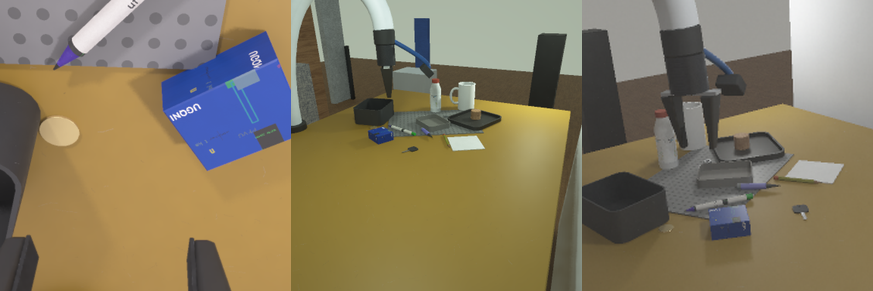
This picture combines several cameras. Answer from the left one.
**Question:** the depth at pixel (83,38)?
Options: 20.8 cm | 12.4 cm
**Answer:** 20.8 cm

**Question:** How far away does pixel (124,85) sit from the point where this was shot?
Options: 24.5 cm | 35.4 cm
**Answer:** 24.5 cm

**Question:** How far does the camera sit from the pen seen at (126,1)?
Options: 12.0 cm | 19.5 cm
**Answer:** 19.5 cm

**Question:** So how far away from us is the coin seen at (59,130) in this picture?
Options: 26.7 cm | 14.0 cm
**Answer:** 26.7 cm

**Question:** From this vantage point, how far off is the box seen at (233,103)?
Options: 8.4 cm | 13.5 cm | 21.9 cm | 35.4 cm
**Answer:** 21.9 cm

**Question:** What's the distance to pixel (39,214) from the camera position?
Options: 18.8 cm | 33.5 cm
**Answer:** 33.5 cm

